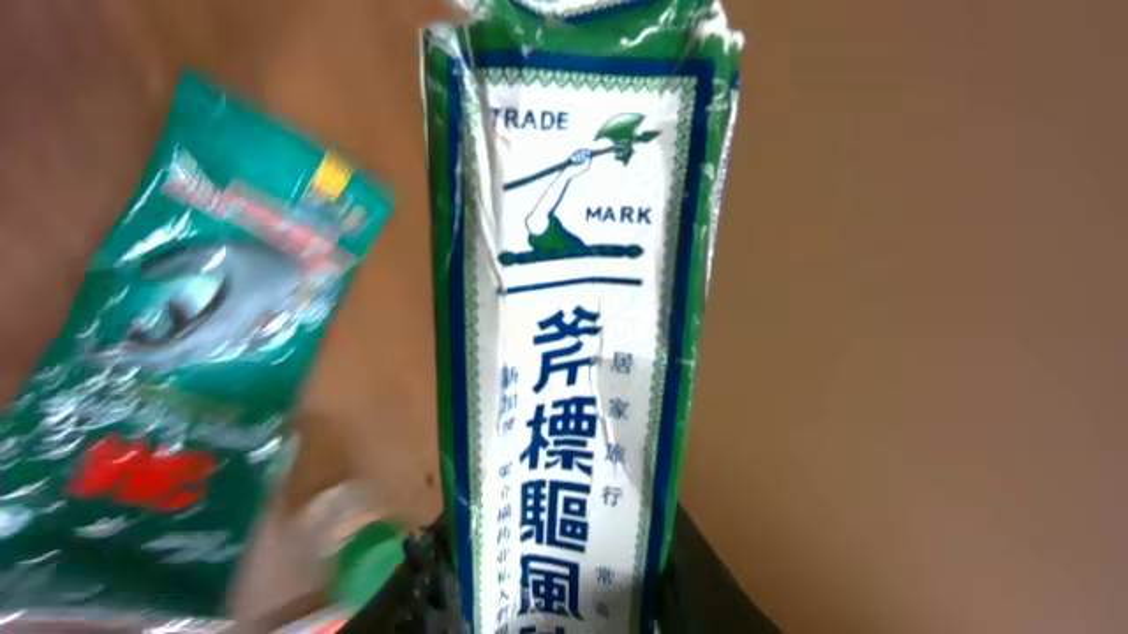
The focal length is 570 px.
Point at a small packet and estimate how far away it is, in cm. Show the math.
Pixel: (147, 434)
Opposite edges: (63, 328), (288, 426)
Size in pixels = sqrt((288 - 63)^2 + (426 - 328)^2) = 245 px
Real size: about 14.4 cm
Depth = focal length * real size / size in pixels = 570 * 14.4 / 245 = 33.5 cm
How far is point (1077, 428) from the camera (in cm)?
42.3
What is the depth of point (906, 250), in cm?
45.0
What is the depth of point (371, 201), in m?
0.397
